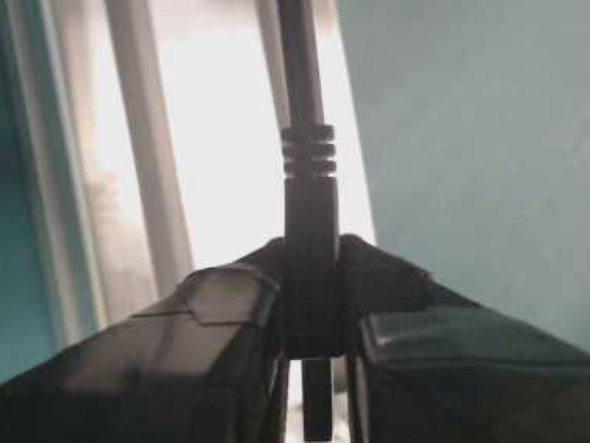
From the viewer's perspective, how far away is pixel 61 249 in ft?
0.61

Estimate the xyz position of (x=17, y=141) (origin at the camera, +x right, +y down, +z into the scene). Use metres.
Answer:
(-0.053, -0.015, 0.194)

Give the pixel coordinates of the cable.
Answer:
(304, 82)

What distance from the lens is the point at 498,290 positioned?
0.25 m

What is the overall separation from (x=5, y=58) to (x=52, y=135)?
0.078ft

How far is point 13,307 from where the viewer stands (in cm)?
19.2

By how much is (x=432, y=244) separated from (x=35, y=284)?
9.7cm

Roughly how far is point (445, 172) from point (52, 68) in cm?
10.9

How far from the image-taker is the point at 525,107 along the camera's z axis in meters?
0.26

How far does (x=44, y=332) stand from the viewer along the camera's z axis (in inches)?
7.66

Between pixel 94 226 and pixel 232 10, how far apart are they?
0.05 meters

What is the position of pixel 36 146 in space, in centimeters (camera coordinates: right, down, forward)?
(-4.8, -1.4, 18.6)

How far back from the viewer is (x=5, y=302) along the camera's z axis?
19.1cm

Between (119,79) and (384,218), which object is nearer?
(119,79)

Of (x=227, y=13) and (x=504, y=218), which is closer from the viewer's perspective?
(x=227, y=13)

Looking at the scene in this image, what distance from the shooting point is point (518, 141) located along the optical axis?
0.849ft

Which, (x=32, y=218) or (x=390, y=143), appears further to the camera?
(x=390, y=143)

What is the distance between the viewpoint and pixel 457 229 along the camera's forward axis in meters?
0.25
